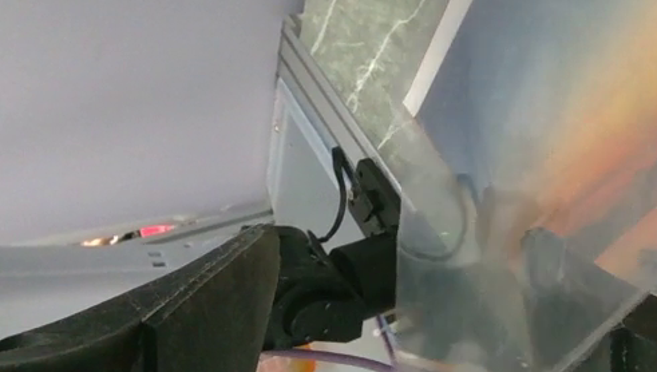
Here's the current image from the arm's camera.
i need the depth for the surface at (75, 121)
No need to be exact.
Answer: About 62 centimeters.
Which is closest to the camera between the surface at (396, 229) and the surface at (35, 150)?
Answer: The surface at (396, 229).
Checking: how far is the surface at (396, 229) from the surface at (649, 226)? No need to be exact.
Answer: About 24 centimeters.
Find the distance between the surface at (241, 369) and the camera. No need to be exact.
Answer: About 12 centimeters.
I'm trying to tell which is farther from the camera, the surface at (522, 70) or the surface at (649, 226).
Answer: The surface at (522, 70).
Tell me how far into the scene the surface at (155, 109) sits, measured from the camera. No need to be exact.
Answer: About 65 centimeters.
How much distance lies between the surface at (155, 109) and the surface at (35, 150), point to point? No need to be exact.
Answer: About 12 centimeters.
